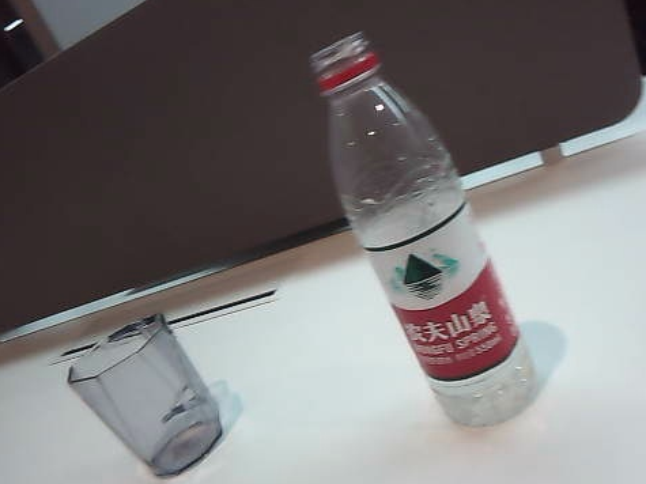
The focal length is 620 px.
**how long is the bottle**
around 22.7 cm

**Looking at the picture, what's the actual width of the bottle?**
around 5.9 cm

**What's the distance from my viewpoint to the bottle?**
around 31.3 cm

